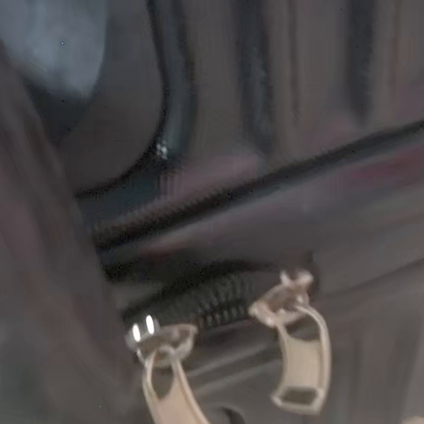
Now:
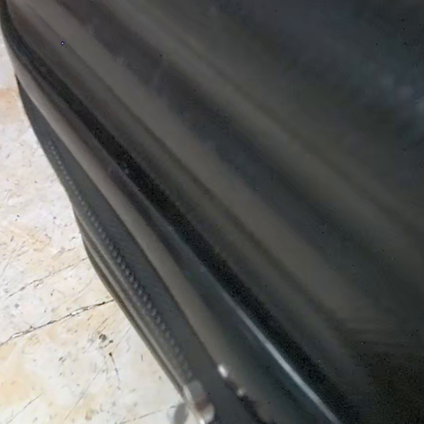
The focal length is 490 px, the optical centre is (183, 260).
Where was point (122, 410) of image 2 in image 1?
out of view
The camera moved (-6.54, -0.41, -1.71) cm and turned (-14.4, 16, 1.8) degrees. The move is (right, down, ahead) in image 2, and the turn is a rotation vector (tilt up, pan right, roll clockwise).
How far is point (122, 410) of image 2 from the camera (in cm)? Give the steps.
Same point in image 1: out of view, so can't triangulate
Depth by eye: about 21.1 cm
